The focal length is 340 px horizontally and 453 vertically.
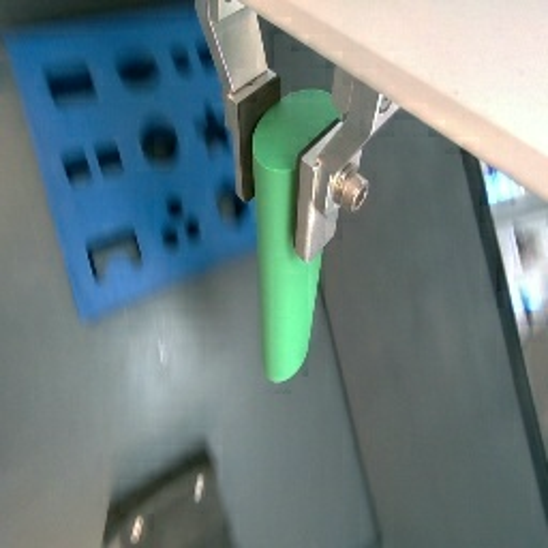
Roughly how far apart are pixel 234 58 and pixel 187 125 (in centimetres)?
28.6

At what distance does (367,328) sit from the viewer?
46.9 centimetres

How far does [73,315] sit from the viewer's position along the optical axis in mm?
380

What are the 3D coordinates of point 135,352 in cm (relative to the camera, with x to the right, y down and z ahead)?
(-15.9, 7.1, 40.2)

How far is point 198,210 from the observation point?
15.32 inches

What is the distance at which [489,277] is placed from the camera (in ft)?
1.303

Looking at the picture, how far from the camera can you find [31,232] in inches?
14.57

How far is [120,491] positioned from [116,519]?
0.044 metres

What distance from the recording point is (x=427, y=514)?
1.526 feet

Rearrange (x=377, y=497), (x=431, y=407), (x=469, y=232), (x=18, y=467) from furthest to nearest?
(x=377, y=497), (x=431, y=407), (x=469, y=232), (x=18, y=467)

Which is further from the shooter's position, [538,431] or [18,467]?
[538,431]

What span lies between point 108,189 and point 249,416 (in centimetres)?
27.3

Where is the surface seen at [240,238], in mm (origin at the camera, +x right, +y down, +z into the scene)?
(-33, -32, 406)

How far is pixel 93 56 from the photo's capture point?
35.9 cm

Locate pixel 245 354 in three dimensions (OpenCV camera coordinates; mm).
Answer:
(-30, 81, 450)

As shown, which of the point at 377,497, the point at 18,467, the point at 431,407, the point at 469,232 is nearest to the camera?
the point at 18,467

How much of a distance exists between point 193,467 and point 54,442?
0.155m

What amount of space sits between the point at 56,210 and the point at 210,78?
0.207 m

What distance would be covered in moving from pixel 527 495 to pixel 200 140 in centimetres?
51.4

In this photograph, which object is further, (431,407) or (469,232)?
(431,407)

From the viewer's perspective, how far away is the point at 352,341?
1.578 ft

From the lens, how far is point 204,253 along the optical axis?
389mm
